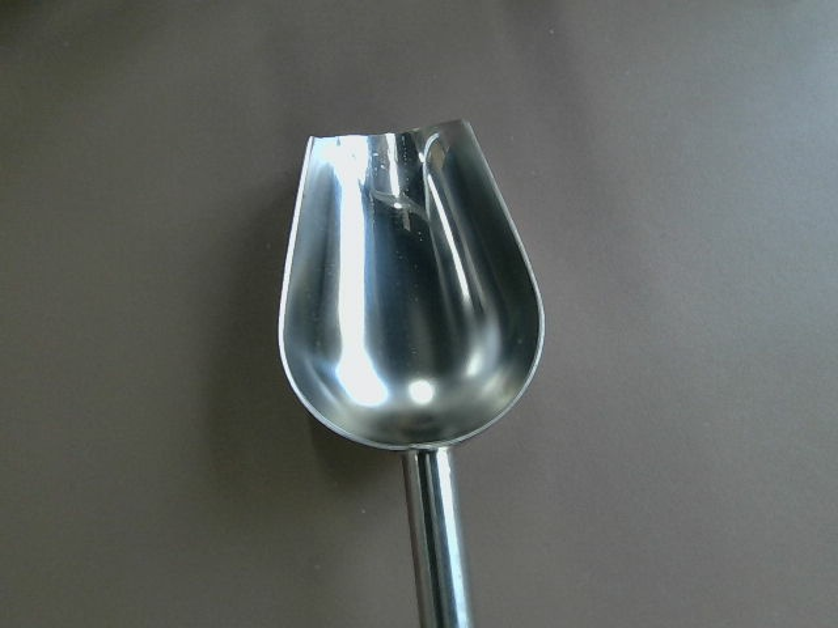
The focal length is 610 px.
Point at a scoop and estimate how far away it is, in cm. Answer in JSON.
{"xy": [411, 314], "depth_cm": 24.3}
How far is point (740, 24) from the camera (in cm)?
28.8
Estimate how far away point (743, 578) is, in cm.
24.0
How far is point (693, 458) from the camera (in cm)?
24.9
